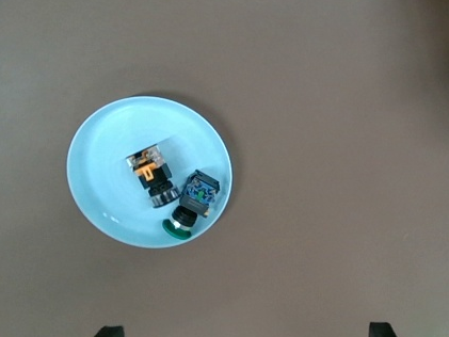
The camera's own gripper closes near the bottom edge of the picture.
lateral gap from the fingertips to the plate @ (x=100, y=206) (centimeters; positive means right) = -19.9
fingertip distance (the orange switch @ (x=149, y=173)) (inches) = 12.5
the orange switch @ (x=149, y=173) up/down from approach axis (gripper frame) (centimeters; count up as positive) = 4.2
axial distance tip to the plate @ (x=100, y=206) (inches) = 12.9
